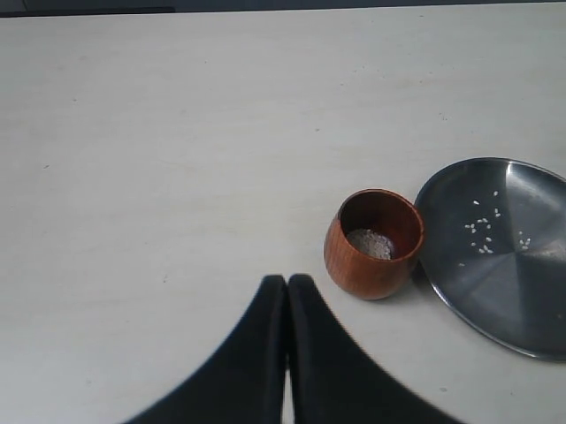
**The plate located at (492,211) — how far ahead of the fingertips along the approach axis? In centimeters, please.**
30.7 cm

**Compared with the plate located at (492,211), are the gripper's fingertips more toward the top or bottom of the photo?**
Bottom

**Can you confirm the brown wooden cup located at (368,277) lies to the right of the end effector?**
Yes

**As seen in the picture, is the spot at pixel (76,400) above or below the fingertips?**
Below

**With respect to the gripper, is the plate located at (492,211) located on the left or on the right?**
Right

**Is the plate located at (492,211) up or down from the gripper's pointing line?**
Down

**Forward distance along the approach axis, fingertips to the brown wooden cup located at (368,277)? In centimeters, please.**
19.4 cm

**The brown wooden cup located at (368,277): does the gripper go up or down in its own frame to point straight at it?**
Down

